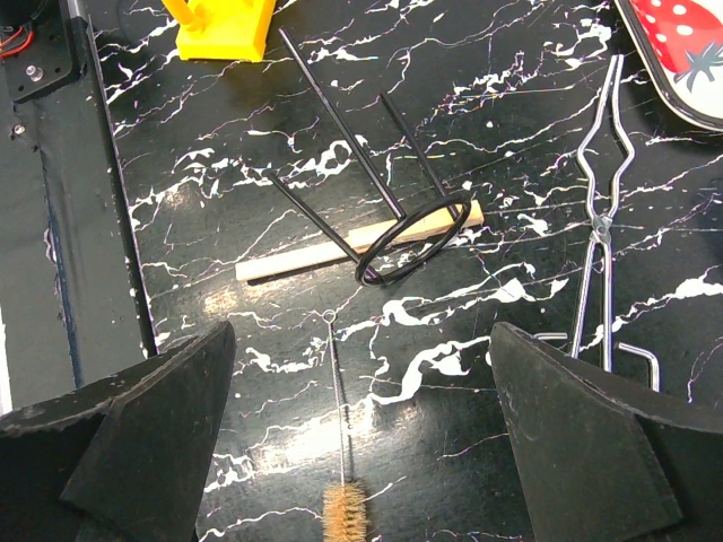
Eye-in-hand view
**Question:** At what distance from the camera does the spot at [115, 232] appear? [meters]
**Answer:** Approximately 0.358 meters

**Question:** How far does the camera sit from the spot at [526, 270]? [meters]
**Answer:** Approximately 0.289 meters

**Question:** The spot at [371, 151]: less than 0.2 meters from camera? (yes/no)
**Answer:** No

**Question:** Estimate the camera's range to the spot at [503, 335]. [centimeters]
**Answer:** Approximately 13.5 centimeters

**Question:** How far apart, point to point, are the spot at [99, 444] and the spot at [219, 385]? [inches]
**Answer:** Approximately 2.3 inches

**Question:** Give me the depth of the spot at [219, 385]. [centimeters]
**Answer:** Approximately 13.2 centimeters

